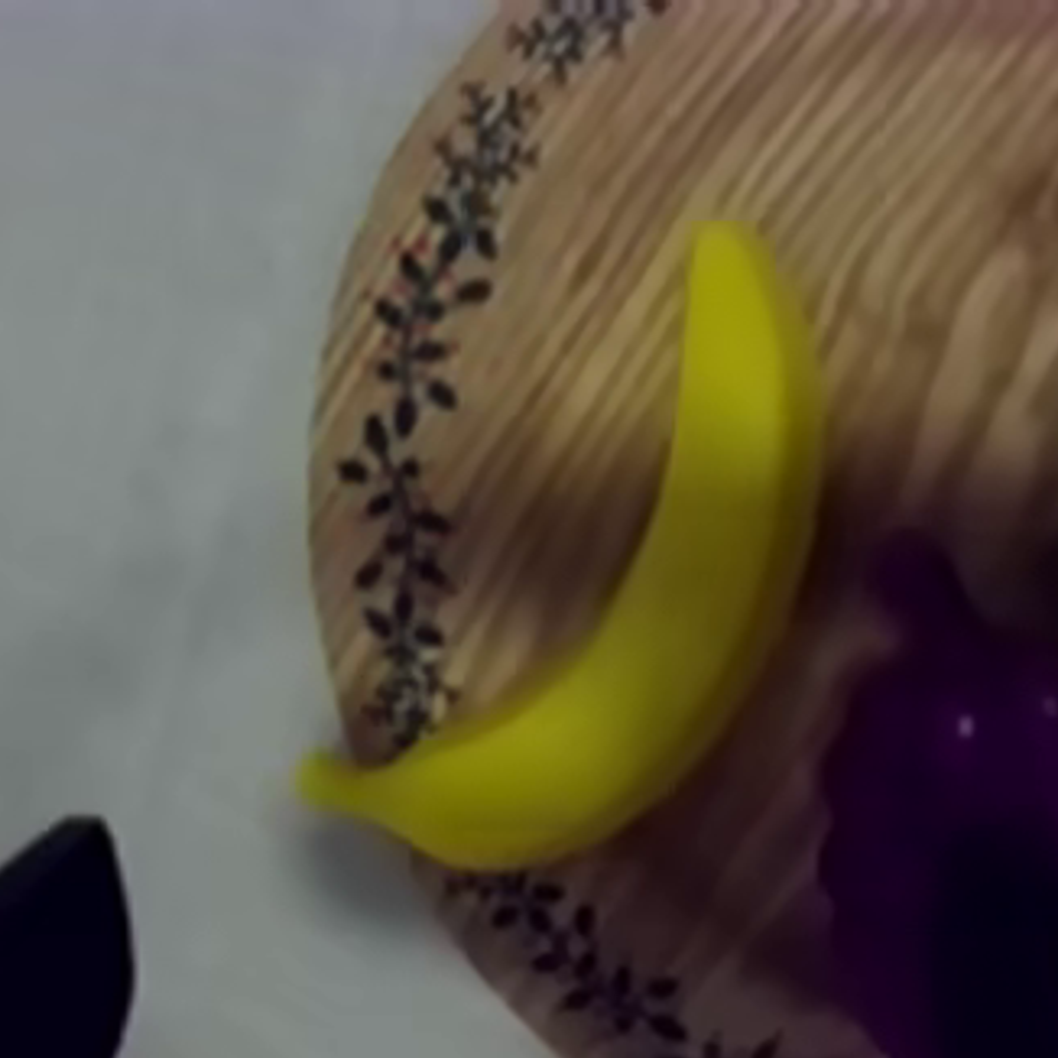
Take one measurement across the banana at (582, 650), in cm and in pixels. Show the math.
True span ≈ 13.9 cm
Edges: (432, 859), (811, 335)
Span in the image = √((811 - 432)² + (859 - 335)²) = 647 px
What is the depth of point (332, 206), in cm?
29.5
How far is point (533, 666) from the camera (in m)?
0.285
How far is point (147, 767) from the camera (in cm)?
33.3
